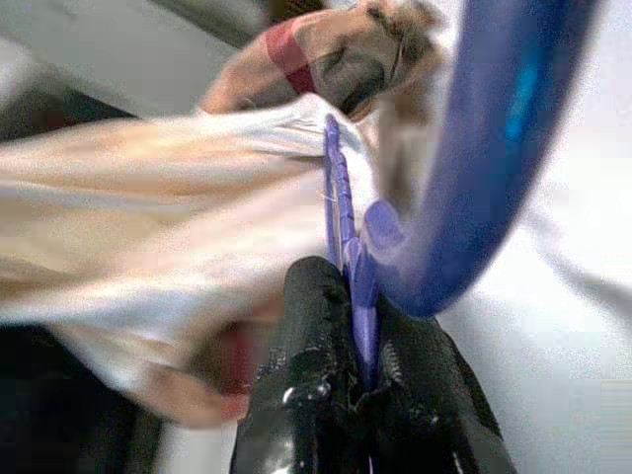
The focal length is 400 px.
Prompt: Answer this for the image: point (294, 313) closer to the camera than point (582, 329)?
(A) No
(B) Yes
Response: (B)

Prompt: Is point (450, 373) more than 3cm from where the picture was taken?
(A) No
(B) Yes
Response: (B)

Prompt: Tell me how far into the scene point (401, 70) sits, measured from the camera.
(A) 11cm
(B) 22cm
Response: (B)

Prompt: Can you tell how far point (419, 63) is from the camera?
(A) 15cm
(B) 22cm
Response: (B)

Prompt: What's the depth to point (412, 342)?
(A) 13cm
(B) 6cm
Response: (B)

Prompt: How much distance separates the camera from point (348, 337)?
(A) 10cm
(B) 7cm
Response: (B)

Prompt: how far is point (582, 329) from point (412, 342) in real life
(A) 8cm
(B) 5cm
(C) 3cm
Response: (A)

